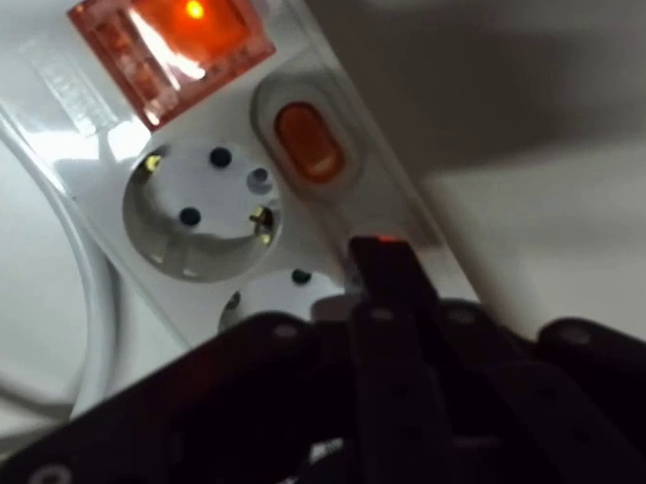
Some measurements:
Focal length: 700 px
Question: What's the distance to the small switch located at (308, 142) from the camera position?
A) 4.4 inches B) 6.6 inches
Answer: B)

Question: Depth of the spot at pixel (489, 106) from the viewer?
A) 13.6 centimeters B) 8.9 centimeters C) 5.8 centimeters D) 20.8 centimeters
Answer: D)

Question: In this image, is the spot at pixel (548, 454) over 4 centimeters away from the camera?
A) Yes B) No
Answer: A)

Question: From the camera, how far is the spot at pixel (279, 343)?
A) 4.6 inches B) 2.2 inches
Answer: A)

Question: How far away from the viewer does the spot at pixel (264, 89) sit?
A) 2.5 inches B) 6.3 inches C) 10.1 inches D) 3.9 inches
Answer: B)

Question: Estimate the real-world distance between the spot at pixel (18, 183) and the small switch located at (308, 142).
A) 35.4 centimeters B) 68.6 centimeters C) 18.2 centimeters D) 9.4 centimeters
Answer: D)

